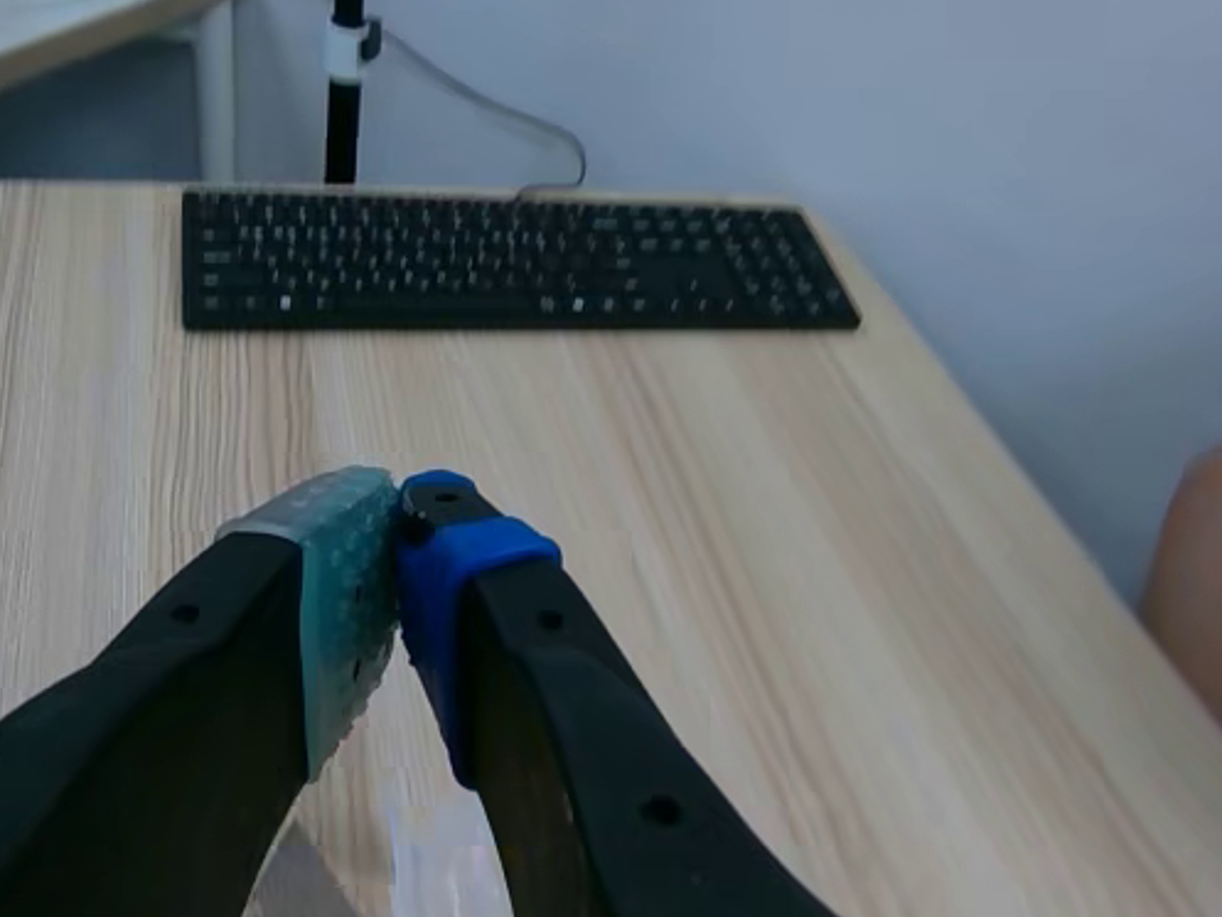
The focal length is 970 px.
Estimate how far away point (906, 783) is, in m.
0.40
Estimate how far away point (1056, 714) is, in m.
0.43
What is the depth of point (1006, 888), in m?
0.37
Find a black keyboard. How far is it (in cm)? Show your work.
Location: (512, 264)
Endpoints: (183, 260), (829, 260)
Size in the image = 829 − 183 = 646 px
Physical size ≈ 40.7 cm
Distance from the camera = focal length × physical size ÷ size in the image = 970 × 40.7 ÷ 646 = 61.1 cm
